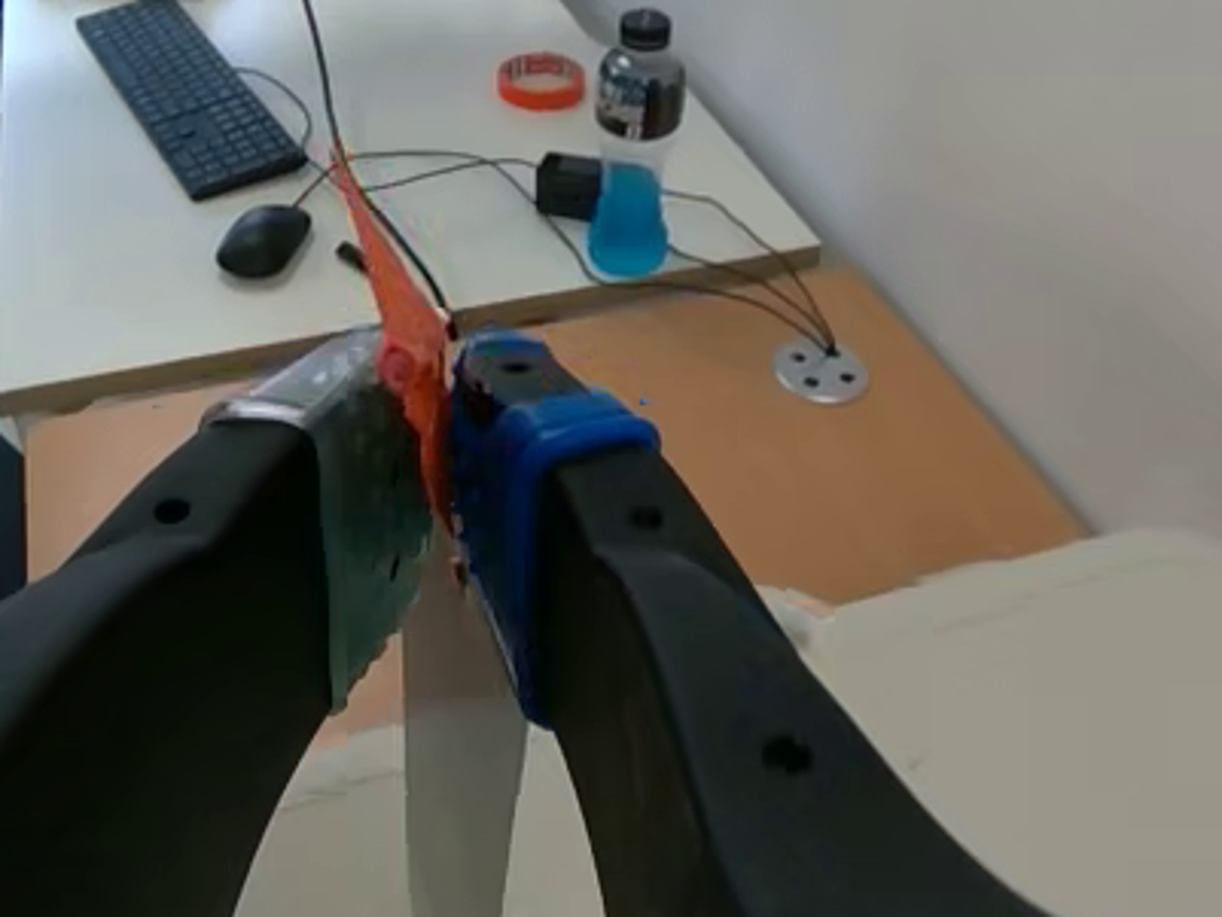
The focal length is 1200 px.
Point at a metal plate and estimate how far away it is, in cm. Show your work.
Location: (809, 373)
Endpoints: (775, 373), (866, 373)
Size in the image = 866 - 775 = 91 px
Real size ~ 7.2 cm
Depth = focal length * real size / size in the image = 1200 * 7.2 / 91 = 94.9 cm
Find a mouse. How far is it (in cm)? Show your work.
Location: (269, 236)
Endpoints: (232, 274), (297, 209)
Size in the image = sqrt((297 - 232)**2 + (274 - 209)**2) = 92 px
Real size ~ 8.1 cm
Depth = focal length * real size / size in the image = 1200 * 8.1 / 92 = 105.7 cm
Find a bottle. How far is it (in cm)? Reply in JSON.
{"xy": [641, 83], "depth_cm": 89.0}
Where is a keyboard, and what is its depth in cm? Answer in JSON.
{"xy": [220, 141], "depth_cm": 112.0}
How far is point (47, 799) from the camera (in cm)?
6.8
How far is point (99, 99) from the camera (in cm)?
120.3
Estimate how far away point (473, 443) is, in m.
0.117
